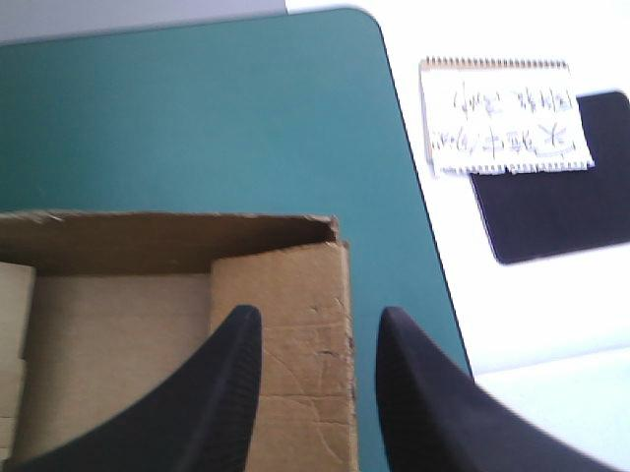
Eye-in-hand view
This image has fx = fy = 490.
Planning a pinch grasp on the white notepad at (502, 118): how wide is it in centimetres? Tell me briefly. 15.1 cm or so.
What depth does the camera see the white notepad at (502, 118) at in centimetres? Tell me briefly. The camera is 46.7 cm from the white notepad at (502, 118).
